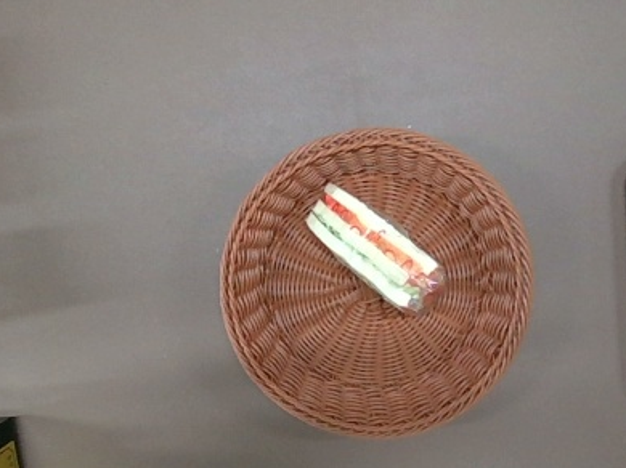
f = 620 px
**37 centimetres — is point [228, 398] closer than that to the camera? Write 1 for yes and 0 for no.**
0

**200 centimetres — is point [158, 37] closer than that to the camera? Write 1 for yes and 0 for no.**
1

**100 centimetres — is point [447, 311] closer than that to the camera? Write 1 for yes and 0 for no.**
1

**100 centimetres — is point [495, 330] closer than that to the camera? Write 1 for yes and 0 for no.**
1

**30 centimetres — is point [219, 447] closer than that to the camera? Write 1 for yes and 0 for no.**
0

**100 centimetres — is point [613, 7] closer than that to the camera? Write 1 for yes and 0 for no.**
1

